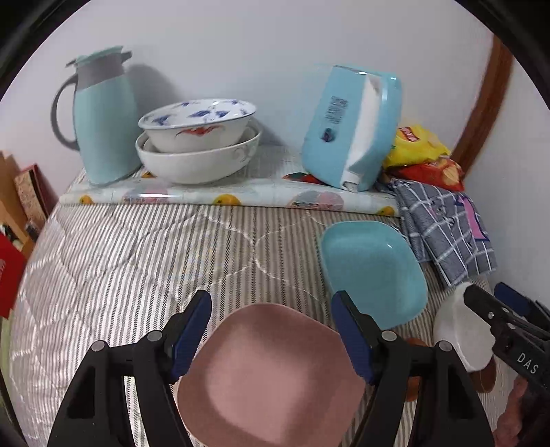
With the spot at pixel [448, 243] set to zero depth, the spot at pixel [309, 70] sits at seventy-two millimetres.
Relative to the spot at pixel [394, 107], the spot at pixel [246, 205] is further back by one hundred millimetres.
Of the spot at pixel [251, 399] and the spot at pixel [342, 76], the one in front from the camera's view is the spot at pixel [251, 399].
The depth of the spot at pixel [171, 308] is one hundred ninety-three millimetres.
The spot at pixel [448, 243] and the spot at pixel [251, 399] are three hundred eleven millimetres apart.
